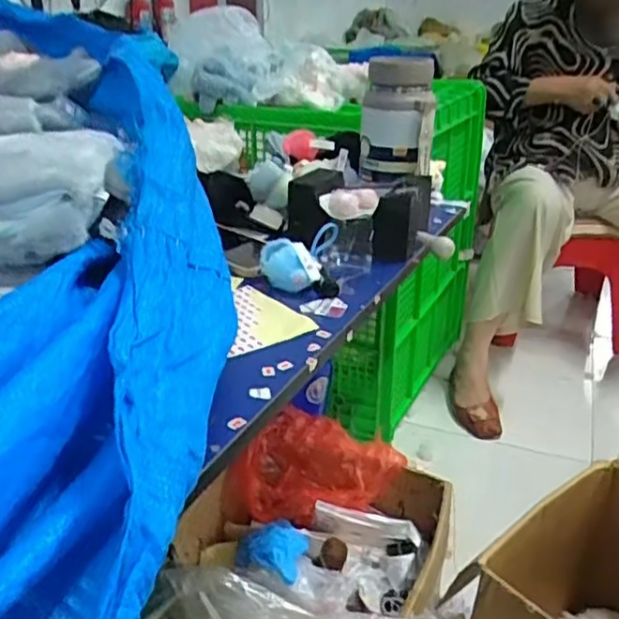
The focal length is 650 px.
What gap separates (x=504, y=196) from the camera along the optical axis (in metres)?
1.385

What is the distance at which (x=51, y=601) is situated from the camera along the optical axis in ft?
1.000

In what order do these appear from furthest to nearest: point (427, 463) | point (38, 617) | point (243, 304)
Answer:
point (427, 463) → point (243, 304) → point (38, 617)

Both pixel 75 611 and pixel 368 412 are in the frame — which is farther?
pixel 368 412

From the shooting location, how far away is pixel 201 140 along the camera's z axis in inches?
37.80

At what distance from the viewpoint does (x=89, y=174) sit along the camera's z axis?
0.459m

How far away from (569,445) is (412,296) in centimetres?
46.3

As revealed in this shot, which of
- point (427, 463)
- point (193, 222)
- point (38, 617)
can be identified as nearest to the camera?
point (38, 617)

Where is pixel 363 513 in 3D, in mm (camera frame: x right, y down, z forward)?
(72, 271, 863)

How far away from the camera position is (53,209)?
436mm

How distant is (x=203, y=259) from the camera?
1.645 feet

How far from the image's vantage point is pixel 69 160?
0.454 m

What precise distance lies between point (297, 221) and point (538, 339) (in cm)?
110.4

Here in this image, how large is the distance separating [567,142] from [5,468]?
4.949ft

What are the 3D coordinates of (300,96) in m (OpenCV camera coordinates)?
(-0.015, -0.348, 1.060)

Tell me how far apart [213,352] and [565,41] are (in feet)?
4.404

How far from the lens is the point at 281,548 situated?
30.70 inches

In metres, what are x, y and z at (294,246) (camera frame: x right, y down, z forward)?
(-0.014, -0.063, 0.645)

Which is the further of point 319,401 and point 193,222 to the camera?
point 319,401

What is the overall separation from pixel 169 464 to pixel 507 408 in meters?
1.195

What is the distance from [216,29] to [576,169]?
0.879 meters

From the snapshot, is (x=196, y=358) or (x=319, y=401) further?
(x=319, y=401)

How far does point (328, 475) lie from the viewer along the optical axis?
3.029 ft
